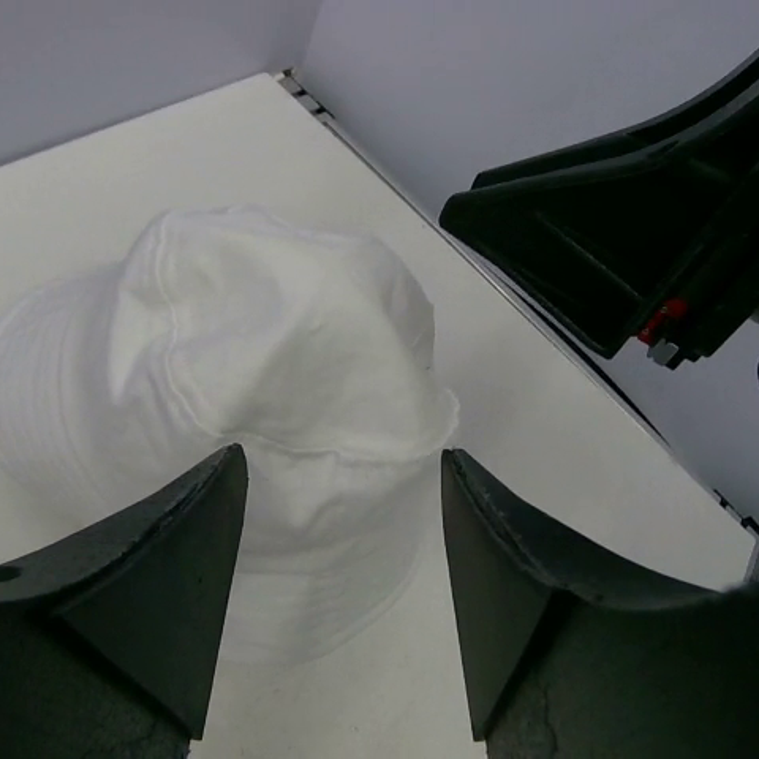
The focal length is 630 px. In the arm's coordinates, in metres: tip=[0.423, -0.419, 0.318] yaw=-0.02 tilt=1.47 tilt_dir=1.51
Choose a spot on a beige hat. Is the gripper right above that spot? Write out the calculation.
Beige hat: at (252, 331)
Where the gripper would land: (182, 652)
Offset right in the image ≈ -0.020 m (as if seen from straight overhead; perspective puts the point's pixel right of the landing spot)
Offset up in the image ≈ 0.063 m
Image right, in the arm's axes = (cos(yaw), sin(yaw)) = (cos(-0.02), sin(-0.02)) = (1.000, -0.020)
Image up, in the arm's axes = (-sin(yaw), cos(yaw)) = (0.020, 1.000)
Move = offset right × image right + offset up × image up = -0.020 × (1.000, -0.020) + 0.063 × (0.020, 1.000) = (-0.019, 0.063) m
Goal = tip + move = (0.423, -0.419) + (-0.019, 0.063) = (0.404, -0.356) m
Distance to move = √((-0.019)² + 0.063²) = 0.066 m
Lined up (within 0.02 m)? 0.066 ≥ 0.02, so no
